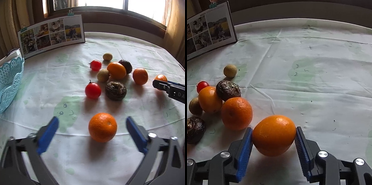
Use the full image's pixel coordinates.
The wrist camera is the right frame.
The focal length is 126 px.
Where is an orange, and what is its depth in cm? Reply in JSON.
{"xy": [274, 135], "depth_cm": 9.9}
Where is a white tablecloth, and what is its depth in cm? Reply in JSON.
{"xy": [337, 86], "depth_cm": 17.0}
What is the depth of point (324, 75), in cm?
18.9
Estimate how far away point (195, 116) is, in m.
0.18
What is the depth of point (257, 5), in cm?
56.9
